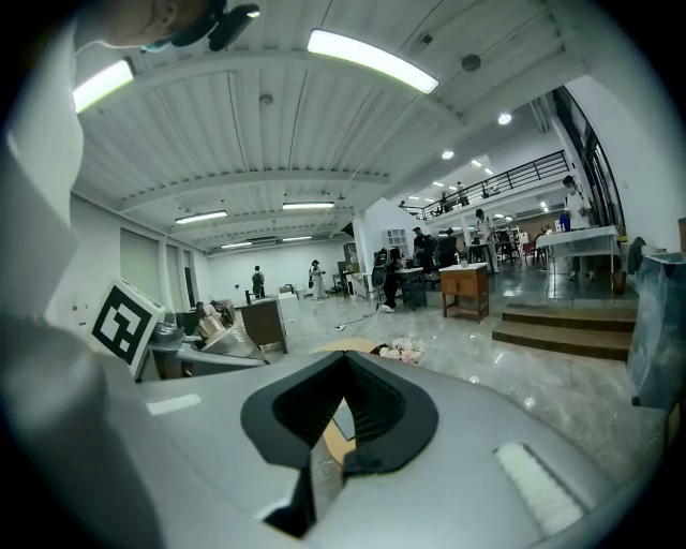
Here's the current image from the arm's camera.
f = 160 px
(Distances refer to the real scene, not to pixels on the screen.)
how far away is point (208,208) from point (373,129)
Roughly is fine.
3.7 metres

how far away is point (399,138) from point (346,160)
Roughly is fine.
0.9 metres

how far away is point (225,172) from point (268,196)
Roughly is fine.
1.2 metres

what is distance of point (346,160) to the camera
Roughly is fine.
2.4 metres

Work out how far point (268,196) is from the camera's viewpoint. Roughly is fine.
3.2 metres

